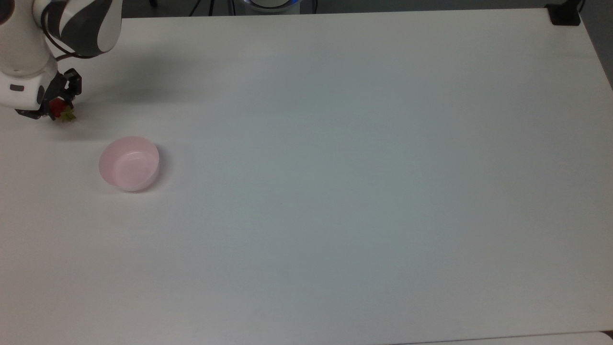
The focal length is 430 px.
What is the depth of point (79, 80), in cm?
88.0
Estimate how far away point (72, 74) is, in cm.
87.2
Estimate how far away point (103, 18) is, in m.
0.688
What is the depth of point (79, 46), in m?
0.692
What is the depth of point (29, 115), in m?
0.856
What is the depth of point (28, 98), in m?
0.732
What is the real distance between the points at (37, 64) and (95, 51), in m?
0.102
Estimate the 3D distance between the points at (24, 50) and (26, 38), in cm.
2.0
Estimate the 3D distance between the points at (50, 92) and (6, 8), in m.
0.214
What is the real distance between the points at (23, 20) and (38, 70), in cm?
10.9
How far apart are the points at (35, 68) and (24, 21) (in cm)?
9.8
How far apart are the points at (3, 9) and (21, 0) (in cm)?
3.9
